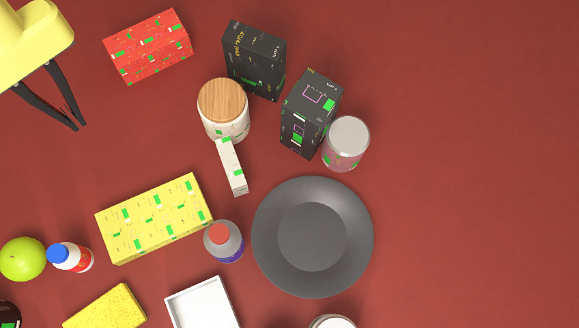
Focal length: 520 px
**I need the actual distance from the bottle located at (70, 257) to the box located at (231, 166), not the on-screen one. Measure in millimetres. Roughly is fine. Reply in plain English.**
Roughly 291 mm.

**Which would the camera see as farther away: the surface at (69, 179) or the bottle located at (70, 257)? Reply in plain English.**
That's the surface at (69, 179).

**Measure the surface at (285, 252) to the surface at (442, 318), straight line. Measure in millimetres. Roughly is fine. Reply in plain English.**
roughly 291 mm

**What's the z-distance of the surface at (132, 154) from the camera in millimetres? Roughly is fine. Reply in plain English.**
The surface at (132, 154) sits about 947 mm away.

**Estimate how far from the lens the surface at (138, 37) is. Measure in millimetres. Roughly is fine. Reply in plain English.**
About 928 mm from the camera.

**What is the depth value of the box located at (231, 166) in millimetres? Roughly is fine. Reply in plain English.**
It's 876 mm away.

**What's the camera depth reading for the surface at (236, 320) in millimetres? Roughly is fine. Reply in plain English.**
It's 840 mm away.

